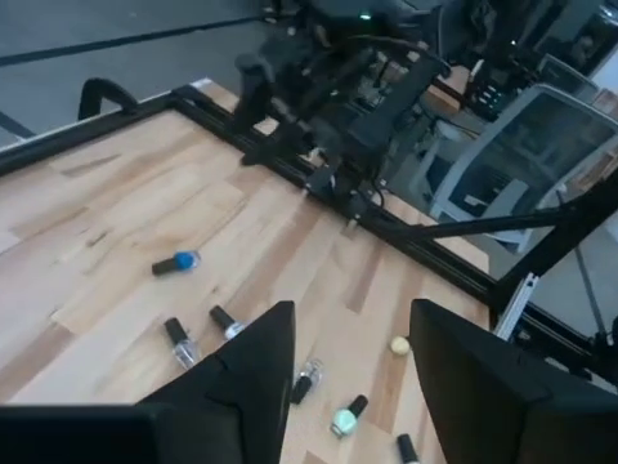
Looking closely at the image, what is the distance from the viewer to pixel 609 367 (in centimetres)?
77.3

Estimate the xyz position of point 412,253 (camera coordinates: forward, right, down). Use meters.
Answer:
(0.802, 0.201, 0.041)

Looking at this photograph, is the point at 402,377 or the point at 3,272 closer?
the point at 3,272

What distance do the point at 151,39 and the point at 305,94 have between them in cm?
305.7

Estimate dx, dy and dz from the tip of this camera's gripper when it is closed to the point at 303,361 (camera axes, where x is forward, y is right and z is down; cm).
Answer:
(41.7, -2.0, 14.4)

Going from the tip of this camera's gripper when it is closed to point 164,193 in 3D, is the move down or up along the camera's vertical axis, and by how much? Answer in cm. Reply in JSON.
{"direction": "up", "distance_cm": 7.8}

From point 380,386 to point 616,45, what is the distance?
383.8cm

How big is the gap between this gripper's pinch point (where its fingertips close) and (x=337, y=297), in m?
0.536

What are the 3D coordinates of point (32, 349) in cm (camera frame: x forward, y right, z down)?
(40.6, -26.7, 11.4)

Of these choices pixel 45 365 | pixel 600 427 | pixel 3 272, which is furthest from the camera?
pixel 3 272

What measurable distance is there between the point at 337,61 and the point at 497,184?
4.909ft

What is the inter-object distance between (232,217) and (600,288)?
142.31 inches

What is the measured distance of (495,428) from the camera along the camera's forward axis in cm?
6.5

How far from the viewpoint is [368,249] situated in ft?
2.509

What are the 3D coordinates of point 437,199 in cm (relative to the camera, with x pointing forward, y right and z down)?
(173.4, 53.7, -13.7)

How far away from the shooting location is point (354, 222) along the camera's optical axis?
30.90 inches

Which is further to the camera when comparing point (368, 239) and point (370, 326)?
point (368, 239)

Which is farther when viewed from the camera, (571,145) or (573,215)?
(571,145)

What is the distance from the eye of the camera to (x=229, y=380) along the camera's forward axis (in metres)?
0.064

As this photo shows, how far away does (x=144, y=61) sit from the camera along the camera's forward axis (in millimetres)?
2749

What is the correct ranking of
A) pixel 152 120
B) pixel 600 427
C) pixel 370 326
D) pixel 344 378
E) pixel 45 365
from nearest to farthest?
1. pixel 600 427
2. pixel 45 365
3. pixel 344 378
4. pixel 370 326
5. pixel 152 120

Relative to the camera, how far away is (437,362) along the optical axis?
87 mm

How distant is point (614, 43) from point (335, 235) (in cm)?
362.5

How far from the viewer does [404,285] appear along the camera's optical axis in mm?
733

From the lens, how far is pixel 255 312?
1.804ft

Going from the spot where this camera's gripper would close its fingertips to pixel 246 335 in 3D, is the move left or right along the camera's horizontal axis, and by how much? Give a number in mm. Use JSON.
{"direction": "left", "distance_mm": 25}

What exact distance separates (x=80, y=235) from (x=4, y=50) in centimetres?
233.4
